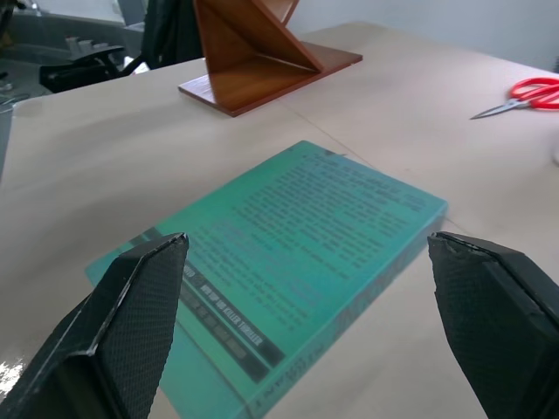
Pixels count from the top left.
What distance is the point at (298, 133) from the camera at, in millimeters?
425 millimetres.
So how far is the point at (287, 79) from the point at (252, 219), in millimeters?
343 millimetres.
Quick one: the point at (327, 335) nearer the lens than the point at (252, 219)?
Yes.
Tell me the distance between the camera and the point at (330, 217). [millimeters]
264 millimetres.
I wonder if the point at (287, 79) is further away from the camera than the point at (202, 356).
Yes.
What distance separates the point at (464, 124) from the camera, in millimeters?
399 millimetres.
